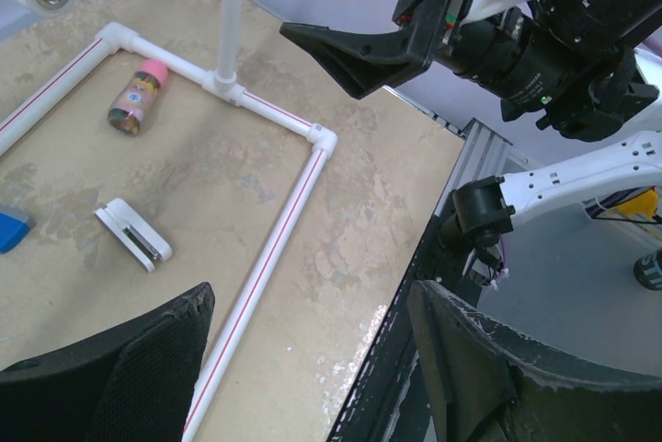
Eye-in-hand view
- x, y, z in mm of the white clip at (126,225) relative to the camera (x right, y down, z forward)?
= (-269, 0, 495)
